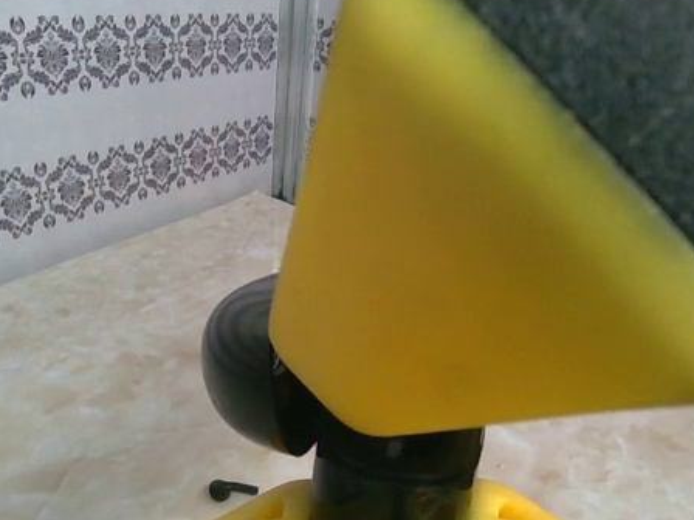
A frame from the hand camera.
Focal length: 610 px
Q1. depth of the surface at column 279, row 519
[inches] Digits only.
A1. 3.0

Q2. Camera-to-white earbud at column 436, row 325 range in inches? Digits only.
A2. Not in frame.

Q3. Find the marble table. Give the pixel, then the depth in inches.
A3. column 84, row 409, 18.4 inches

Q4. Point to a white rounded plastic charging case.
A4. Not visible.

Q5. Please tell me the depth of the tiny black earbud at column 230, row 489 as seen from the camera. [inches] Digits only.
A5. 16.0

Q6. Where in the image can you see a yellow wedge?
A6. column 470, row 270

